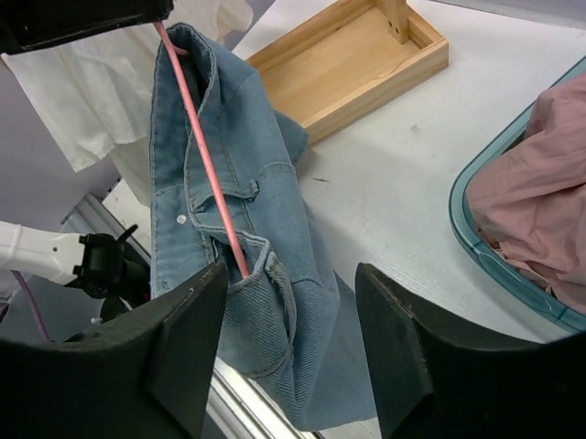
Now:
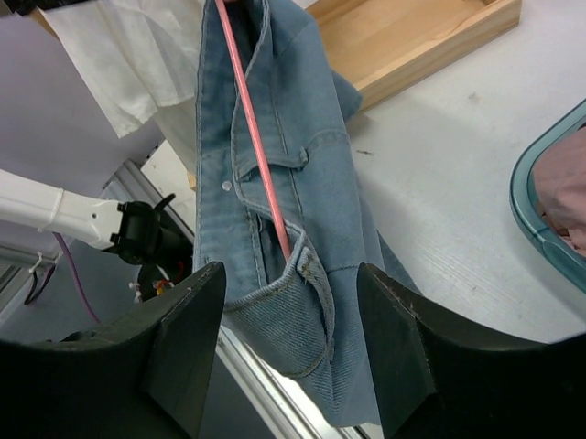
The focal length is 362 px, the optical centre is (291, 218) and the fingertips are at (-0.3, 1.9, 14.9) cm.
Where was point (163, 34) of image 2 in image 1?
[120, 79]
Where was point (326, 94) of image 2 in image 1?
[271, 133]
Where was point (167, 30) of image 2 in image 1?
[123, 76]
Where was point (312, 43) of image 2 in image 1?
[256, 90]
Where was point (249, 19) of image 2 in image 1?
[198, 72]
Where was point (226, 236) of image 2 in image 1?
[183, 264]
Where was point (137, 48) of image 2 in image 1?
[96, 92]
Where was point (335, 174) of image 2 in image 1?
[284, 199]
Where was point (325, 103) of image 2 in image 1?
[271, 140]
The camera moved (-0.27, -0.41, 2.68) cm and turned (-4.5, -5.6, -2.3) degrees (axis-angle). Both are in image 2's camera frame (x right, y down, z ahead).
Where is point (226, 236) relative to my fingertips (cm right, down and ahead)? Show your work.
Same point in image 1: (183, 264)
Lens distortion: small
With the camera's turn undone = (183, 264) rotated by (4.5, 5.6, 2.3) degrees = (220, 231)
Disparity in x = 220 - 226 = -6 px, too small to triangulate
Depth ≈ 20.8 cm
Right of the camera = (x - centre x) * depth / focal length = (226 - 291) * 20.8 / 362 = -3.7 cm
Down from the camera = (y - centre y) * depth / focal length = (236 - 218) * 20.8 / 362 = 1.0 cm
Offset = (right, down, depth) - fingertips = (-3.7, 1.0, 20.8) - (-0.3, 1.9, 14.9) = (-3.4, -0.9, 5.9) cm
Between the fingers? no
